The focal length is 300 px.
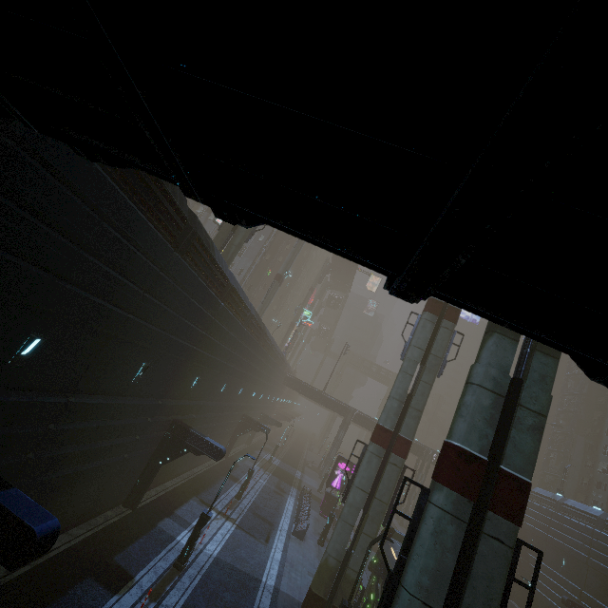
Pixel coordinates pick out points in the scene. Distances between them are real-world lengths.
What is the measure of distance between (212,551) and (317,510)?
19.3 meters

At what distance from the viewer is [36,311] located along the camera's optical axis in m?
7.77

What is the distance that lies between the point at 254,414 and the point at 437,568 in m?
36.5

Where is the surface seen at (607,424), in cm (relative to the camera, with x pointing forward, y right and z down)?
(5306, 5298, 2098)

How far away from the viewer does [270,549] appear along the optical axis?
20.1 metres

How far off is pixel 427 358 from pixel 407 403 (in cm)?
319

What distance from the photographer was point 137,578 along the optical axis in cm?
1255

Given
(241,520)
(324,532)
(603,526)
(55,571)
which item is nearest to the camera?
(55,571)

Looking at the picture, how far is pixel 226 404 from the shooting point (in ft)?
88.9

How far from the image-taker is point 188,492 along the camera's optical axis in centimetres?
2178

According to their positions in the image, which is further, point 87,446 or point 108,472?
point 108,472

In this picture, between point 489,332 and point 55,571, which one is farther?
point 55,571

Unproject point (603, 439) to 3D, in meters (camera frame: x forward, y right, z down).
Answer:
(52.47, 51.73, 23.36)

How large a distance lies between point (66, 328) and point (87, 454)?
6.25m

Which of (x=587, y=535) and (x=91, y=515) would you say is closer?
(x=91, y=515)

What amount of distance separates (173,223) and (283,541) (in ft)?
76.3

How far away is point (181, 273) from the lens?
12391mm

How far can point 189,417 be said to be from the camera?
20.2 meters

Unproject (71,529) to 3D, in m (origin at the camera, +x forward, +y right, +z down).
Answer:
(13.20, -10.09, 9.80)

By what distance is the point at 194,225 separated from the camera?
42.6 feet

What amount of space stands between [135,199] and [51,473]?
1001cm

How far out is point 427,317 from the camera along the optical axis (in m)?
20.1

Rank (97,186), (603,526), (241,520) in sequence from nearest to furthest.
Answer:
(97,186)
(241,520)
(603,526)
